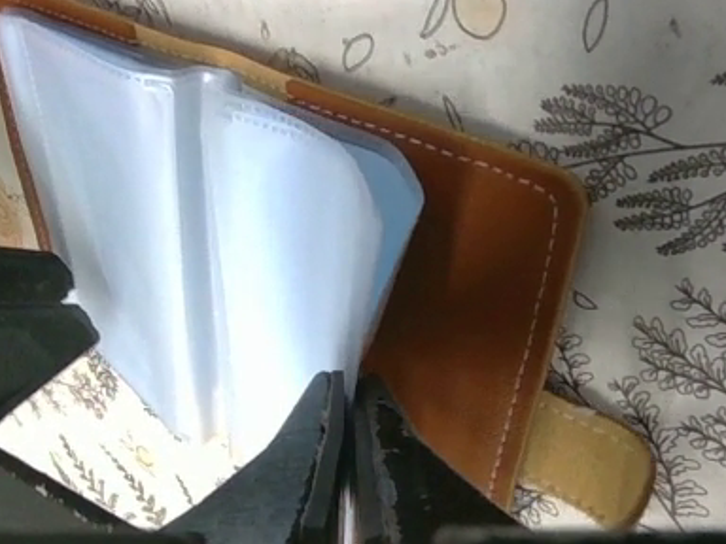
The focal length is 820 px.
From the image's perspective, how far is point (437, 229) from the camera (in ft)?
0.47

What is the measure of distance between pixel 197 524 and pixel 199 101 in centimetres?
10.0

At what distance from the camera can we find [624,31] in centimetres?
11.1

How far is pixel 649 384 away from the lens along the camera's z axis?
13.0 centimetres

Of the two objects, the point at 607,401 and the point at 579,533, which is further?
the point at 607,401

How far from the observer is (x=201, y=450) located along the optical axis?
233mm

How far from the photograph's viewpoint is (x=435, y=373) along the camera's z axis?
153 millimetres

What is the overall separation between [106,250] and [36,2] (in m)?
0.06

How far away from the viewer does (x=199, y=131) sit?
0.16 meters

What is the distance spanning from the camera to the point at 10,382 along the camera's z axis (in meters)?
0.19

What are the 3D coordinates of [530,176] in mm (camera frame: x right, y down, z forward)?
(26, -15, 127)

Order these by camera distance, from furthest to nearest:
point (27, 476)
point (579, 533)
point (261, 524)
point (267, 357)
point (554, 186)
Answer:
point (27, 476)
point (267, 357)
point (554, 186)
point (261, 524)
point (579, 533)

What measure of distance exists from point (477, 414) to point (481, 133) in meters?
0.05

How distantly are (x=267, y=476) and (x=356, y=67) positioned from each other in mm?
78

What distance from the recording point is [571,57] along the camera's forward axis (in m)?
0.12

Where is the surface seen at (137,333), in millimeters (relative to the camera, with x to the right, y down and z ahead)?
(-57, 16, 207)

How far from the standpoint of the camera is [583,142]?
122 millimetres

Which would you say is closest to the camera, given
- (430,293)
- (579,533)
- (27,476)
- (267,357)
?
(579,533)

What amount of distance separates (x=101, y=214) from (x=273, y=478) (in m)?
0.12

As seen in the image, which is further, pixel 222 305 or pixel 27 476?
pixel 27 476

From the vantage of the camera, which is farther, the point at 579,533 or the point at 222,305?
the point at 222,305

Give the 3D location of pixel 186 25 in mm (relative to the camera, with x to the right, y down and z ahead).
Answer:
(-36, -50, 167)

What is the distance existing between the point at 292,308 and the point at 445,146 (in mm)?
45
